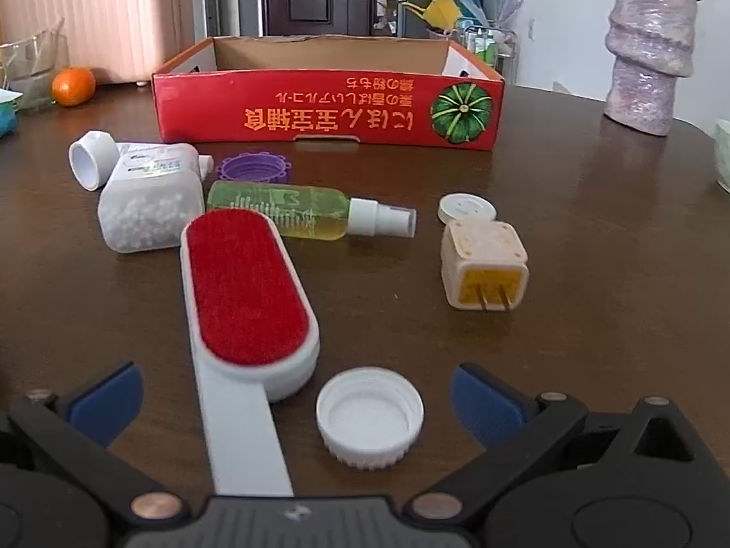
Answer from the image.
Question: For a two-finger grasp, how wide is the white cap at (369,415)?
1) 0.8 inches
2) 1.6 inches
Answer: 2

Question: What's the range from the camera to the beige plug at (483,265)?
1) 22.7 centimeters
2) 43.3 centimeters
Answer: 1

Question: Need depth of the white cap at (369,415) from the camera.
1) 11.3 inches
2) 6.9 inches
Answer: 2

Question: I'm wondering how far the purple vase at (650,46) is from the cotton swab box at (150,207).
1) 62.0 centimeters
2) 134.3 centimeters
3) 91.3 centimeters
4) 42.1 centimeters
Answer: 1

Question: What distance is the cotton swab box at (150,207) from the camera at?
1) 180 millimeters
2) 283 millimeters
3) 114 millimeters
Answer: 2

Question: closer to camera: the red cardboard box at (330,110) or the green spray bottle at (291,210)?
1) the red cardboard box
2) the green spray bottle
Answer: 2

